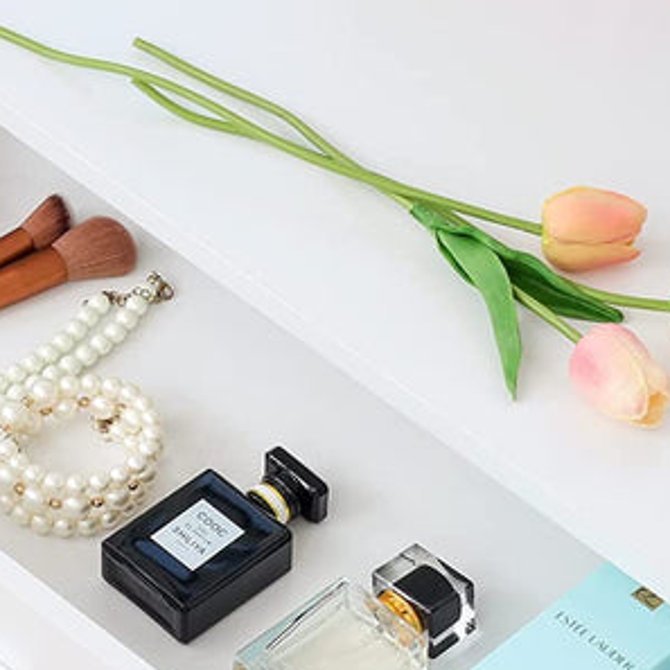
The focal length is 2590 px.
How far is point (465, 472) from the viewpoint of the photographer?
49.4 inches

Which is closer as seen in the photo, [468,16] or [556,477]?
[556,477]

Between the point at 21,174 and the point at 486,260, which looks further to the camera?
the point at 21,174

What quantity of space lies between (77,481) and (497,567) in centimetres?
20

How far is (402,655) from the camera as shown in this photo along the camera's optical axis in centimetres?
115

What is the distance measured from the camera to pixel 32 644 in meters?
1.11

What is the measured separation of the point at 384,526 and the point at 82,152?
228 mm

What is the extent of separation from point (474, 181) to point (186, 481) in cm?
20

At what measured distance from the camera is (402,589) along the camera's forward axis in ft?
3.79

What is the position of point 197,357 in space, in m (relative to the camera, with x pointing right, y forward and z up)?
(-0.07, 1.31, -0.01)

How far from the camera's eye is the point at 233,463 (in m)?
1.26

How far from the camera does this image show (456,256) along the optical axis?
1159 mm

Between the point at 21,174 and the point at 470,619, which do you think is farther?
the point at 21,174

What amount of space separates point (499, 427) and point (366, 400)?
178 millimetres

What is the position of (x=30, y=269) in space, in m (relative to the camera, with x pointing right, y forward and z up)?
(-0.15, 1.31, 0.03)

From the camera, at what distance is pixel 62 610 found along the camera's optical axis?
1083 millimetres

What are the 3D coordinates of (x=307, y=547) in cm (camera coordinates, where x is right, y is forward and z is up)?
(-1, 122, -10)

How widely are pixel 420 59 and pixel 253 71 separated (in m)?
0.08

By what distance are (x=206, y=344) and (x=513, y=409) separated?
0.24 metres

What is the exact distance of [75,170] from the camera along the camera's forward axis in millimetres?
1229

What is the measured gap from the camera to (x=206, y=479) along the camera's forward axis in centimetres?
120
